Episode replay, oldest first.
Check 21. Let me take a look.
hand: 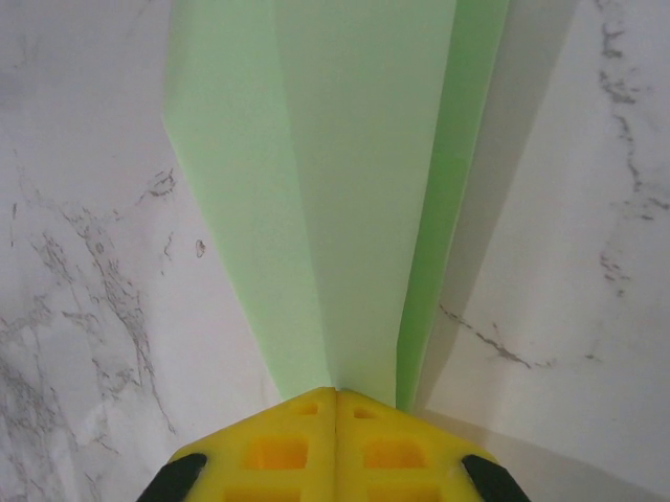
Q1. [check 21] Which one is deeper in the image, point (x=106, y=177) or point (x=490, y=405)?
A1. point (x=106, y=177)

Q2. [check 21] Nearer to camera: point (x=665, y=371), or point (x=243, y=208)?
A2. point (x=665, y=371)

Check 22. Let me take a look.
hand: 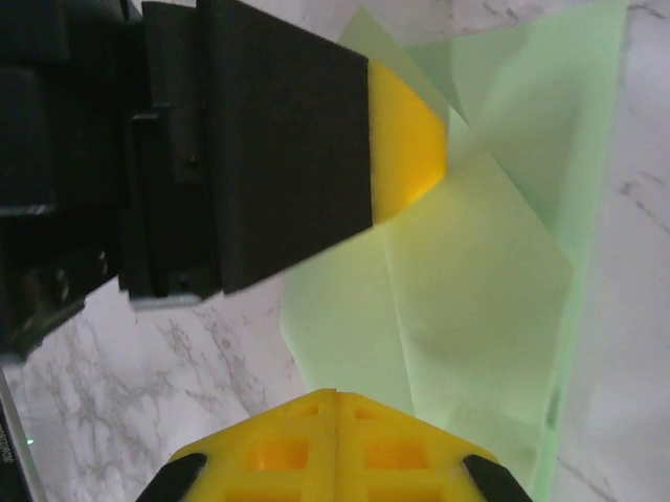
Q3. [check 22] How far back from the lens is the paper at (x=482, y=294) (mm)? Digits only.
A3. 112

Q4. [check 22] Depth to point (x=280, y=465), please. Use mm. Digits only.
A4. 72

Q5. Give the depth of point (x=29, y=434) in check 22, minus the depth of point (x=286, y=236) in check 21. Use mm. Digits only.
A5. 234

